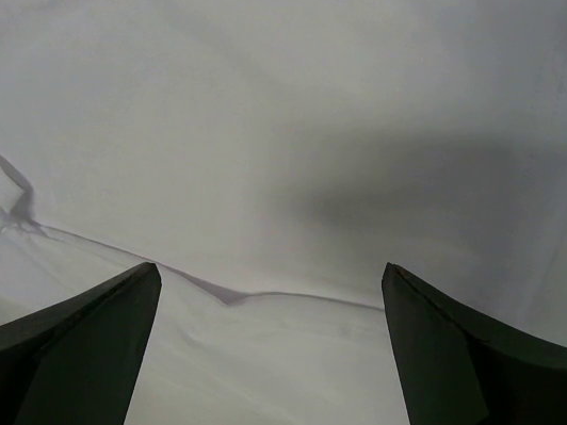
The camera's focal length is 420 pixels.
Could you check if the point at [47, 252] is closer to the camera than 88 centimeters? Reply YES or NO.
YES
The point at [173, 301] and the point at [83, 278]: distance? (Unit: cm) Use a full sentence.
The distance of the point at [173, 301] from the point at [83, 278] is about 9.8 centimeters.
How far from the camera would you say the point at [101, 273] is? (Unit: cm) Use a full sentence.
From the look of it, the point at [101, 273] is 34.2 centimeters from the camera.
